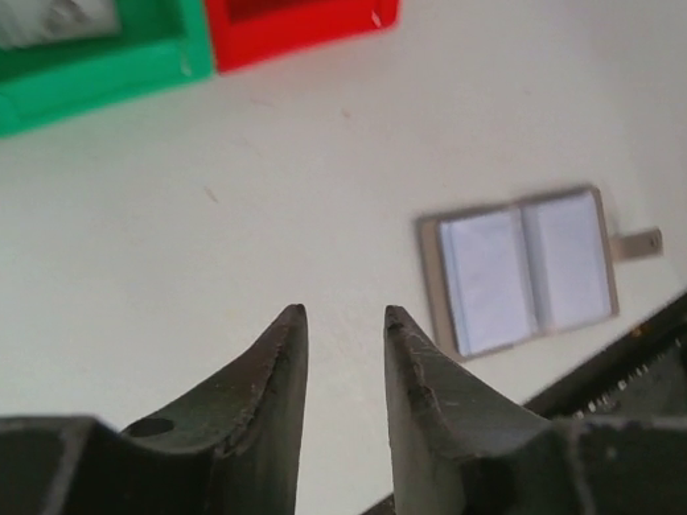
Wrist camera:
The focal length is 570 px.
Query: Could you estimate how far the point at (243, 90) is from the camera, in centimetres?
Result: approximately 35.9 cm
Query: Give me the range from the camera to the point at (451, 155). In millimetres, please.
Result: approximately 404 mm
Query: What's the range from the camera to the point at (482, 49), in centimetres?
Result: approximately 41.1 cm
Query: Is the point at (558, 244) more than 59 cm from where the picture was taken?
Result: no
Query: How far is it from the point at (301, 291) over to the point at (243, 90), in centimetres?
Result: approximately 13.3 cm
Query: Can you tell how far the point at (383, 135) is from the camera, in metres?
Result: approximately 0.388 m
